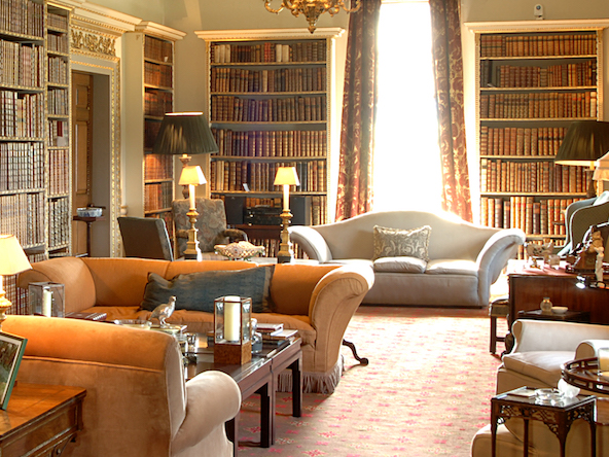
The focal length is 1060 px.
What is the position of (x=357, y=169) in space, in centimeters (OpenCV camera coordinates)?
(62, -73, 1312)

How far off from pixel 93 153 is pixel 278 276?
3.98m

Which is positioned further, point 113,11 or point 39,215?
point 113,11

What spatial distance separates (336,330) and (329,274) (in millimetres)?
413

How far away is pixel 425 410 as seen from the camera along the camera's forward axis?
6.93 m

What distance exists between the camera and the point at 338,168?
519 inches

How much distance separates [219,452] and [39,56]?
492 cm

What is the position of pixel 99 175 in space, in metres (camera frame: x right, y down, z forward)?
(-2.15, -0.55, 10.98)

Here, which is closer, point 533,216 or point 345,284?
point 345,284

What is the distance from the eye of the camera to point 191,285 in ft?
23.9

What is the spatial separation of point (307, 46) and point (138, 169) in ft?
9.23

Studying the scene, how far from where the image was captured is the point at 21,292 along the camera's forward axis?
724 centimetres

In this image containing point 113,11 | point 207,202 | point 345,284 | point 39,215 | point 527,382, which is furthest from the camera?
point 207,202

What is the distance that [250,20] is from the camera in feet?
43.7

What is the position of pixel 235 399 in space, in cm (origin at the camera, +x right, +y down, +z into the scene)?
(-31, 74, 466)

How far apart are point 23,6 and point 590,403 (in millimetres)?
5562

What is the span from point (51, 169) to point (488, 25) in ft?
18.9

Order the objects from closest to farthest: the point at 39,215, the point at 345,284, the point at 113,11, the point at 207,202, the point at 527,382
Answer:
the point at 527,382, the point at 345,284, the point at 39,215, the point at 113,11, the point at 207,202

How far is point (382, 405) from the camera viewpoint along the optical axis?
7.00m

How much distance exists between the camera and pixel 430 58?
42.9 ft

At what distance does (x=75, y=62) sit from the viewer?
10191 millimetres

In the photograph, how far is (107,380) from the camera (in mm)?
3889

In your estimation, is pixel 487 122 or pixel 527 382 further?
pixel 487 122
